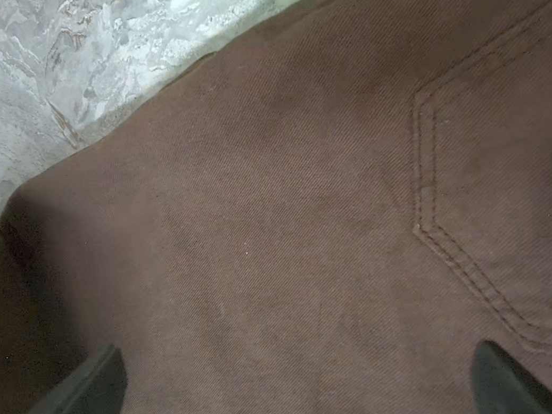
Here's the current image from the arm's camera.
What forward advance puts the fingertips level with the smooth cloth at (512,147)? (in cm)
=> 7.1 cm.
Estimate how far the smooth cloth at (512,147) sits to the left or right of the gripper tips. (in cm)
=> 9.2 cm to the right.
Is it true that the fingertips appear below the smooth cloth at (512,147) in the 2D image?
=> Yes.
